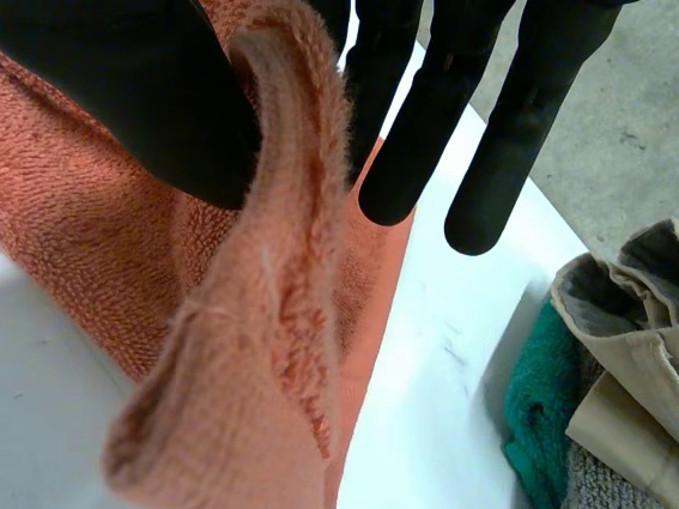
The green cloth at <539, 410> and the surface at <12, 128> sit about 24 centimetres from each other.
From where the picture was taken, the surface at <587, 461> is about 20 centimetres away.
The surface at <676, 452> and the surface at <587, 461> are 3 centimetres apart.
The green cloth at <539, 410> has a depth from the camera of 23 centimetres.
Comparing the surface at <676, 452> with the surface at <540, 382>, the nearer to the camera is the surface at <676, 452>.
